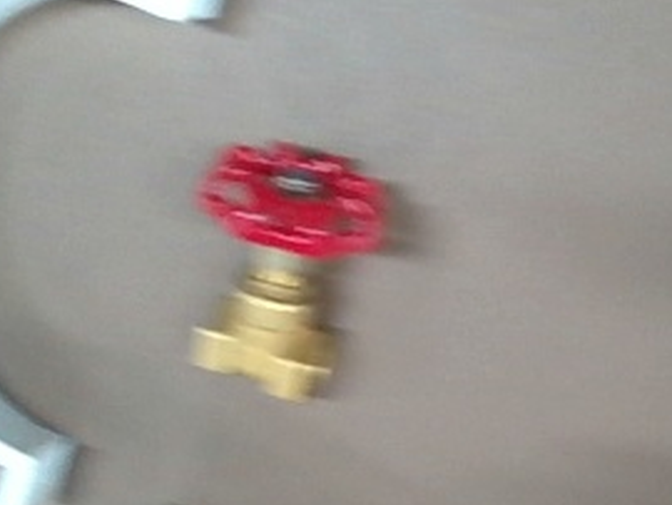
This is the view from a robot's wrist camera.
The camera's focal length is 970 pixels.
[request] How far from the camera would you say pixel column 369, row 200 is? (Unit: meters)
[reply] 0.281 meters.
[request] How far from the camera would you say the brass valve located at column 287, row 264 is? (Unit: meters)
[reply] 0.289 meters.
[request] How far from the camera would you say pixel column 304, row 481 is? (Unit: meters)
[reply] 0.322 meters.
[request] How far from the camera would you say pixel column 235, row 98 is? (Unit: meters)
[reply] 0.312 meters.
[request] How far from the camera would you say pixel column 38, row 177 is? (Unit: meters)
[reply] 0.335 meters.
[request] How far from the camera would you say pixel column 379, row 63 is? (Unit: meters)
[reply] 0.298 meters.
